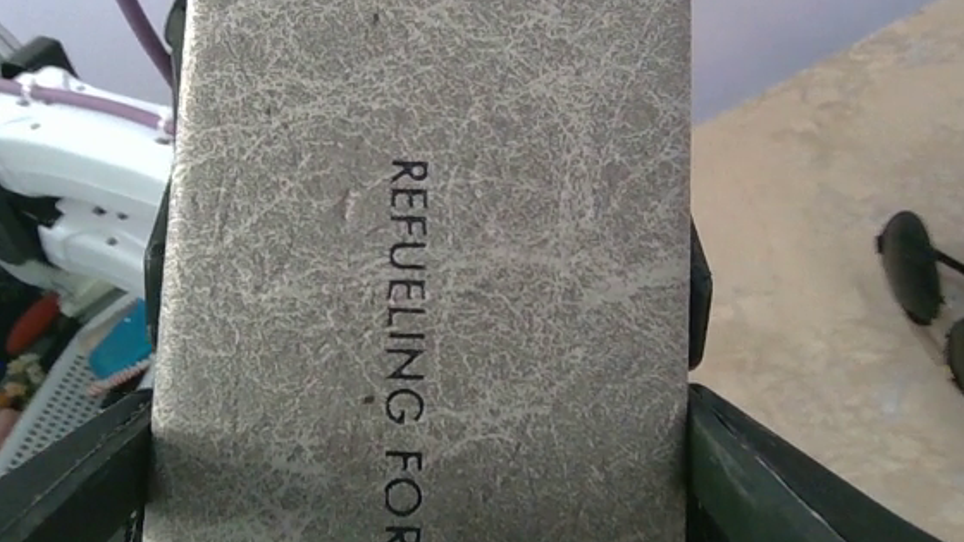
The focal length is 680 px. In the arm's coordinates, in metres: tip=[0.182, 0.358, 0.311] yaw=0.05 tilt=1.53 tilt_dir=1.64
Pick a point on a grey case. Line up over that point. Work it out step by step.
Grey case: pixel (419, 403)
Where the gripper would land: (418, 423)
Gap right in the image ~ 0.009 m
Gap up in the image ~ -0.012 m, after correcting for the viewing angle (in raw pixels, the point is above the landing spot)
Image right, in the arm's axes = (cos(yaw), sin(yaw)) = (cos(0.05), sin(0.05)) = (0.999, 0.050)
Image up, in the arm's axes = (-sin(yaw), cos(yaw)) = (-0.050, 0.999)
Move = gap right * image right + gap up * image up = 0.009 * (0.999, 0.050) + (-0.012) * (-0.050, 0.999) = (0.010, -0.012) m
New position = tip + move = (0.182, 0.358) + (0.010, -0.012) = (0.192, 0.346) m
Distance to move = sqrt(0.010**2 + (-0.012)**2) = 0.016 m
Lined up before the move (within 0.02 m)? 0.016 < 0.02, so yes
